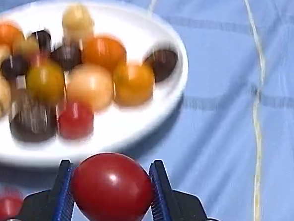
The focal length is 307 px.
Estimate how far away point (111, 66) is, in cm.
29.7
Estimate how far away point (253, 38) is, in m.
0.379
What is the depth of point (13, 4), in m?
0.490
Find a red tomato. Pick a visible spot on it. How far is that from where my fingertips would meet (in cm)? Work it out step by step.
Where the fingertips would meet: pixel (115, 176), depth ≈ 12.9 cm
Red tomato: pixel (112, 191), depth ≈ 10.1 cm
Forward = object depth - fingertip depth = 10.1 - 12.9 = -2.8 cm
Right of the fingertips ≈ -0.1 cm
Down from the fingertips ≈ -0.2 cm
Straight-line distance = sqrt(forward^2 + right^2 + down^2) = sqrt((-2.8)^2 + (-0.1)^2 + (-0.2)^2) = 2.8 cm
